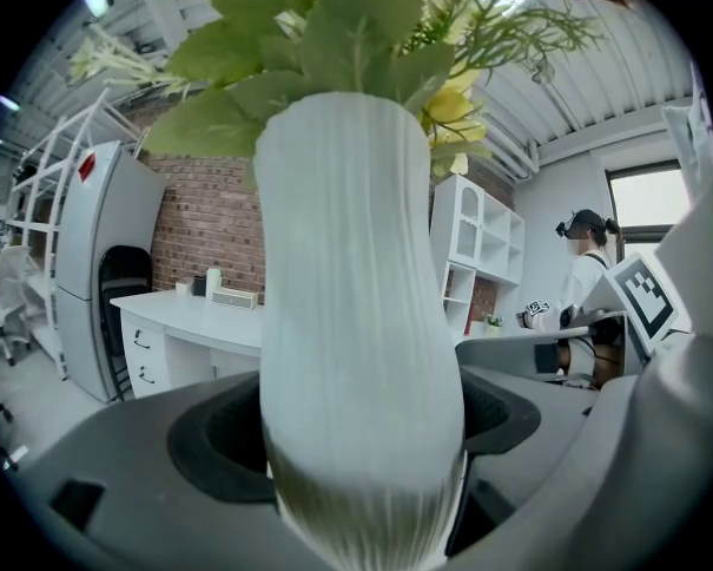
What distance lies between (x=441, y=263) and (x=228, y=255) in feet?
5.010

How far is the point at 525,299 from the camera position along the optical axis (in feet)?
4.385

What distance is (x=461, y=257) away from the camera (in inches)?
45.41

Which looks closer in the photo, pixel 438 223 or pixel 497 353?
pixel 497 353

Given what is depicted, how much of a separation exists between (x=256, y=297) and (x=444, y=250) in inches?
52.61

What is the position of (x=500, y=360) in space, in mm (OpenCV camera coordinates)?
(106, 56, 103)

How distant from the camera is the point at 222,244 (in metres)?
1.087

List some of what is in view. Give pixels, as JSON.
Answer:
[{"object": "white ribbed vase", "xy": [355, 342]}]

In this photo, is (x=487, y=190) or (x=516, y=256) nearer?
(x=516, y=256)

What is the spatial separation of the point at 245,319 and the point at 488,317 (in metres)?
1.984

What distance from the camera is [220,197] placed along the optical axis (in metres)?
1.051

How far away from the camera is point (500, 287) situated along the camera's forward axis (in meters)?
1.613

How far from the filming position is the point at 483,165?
1577 millimetres

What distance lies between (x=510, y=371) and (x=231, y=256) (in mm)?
1446

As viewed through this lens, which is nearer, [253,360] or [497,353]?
[497,353]

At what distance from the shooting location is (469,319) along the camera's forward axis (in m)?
1.265

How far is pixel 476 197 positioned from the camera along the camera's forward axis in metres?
1.170

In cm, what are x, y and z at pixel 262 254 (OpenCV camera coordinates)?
(-66.2, -22.0, 116.3)
